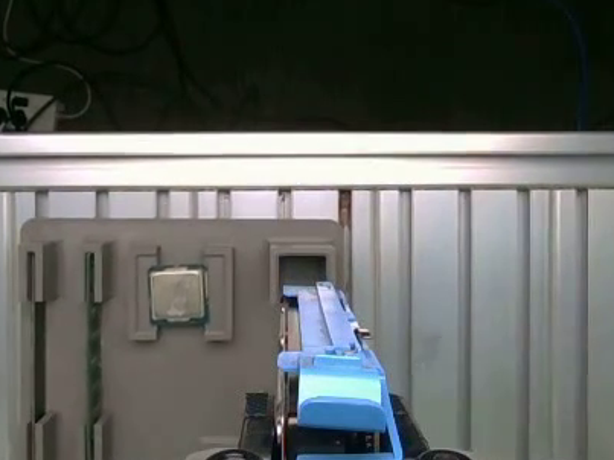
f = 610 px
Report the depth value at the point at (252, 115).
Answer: The depth is 1200 millimeters.
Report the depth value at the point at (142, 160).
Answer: The depth is 388 millimeters.
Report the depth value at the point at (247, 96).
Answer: The depth is 1197 millimeters.
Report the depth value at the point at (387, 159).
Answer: The depth is 397 millimeters.
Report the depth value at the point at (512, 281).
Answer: The depth is 406 millimeters.
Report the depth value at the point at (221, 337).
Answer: The depth is 380 millimeters.
